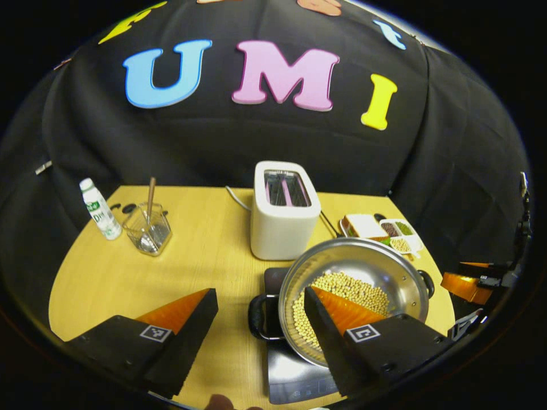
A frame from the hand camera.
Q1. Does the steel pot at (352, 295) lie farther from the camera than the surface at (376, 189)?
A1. No.

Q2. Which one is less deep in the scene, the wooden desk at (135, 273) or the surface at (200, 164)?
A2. The wooden desk at (135, 273).

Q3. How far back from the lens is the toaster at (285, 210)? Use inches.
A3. Approximately 12.1 in.

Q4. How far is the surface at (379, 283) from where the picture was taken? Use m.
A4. Approximately 0.288 m.

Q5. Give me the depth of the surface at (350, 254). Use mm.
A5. Approximately 307 mm.

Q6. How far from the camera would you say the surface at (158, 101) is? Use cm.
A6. Approximately 44.2 cm.

